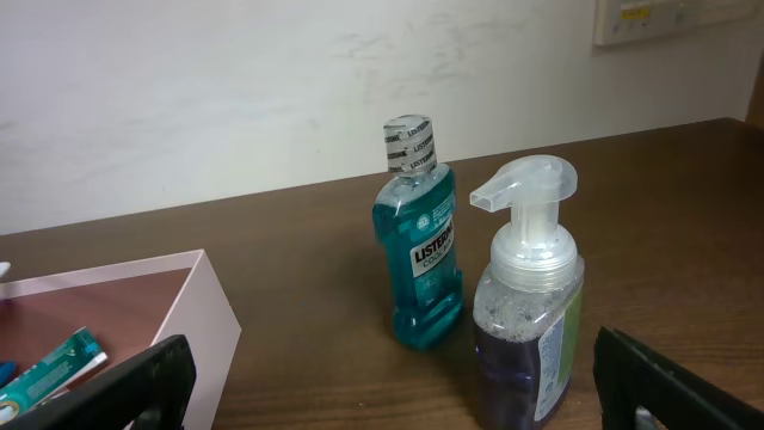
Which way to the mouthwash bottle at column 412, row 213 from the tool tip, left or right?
Right, as far as I can tell.
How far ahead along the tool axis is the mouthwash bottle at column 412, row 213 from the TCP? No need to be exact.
16cm forward.
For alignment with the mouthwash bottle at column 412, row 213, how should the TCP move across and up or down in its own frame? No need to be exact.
You'd move 2cm right and 3cm down.
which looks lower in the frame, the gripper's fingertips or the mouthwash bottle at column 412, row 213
In the frame, the gripper's fingertips appear lower than the mouthwash bottle at column 412, row 213.
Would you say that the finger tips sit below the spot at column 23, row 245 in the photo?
Yes.
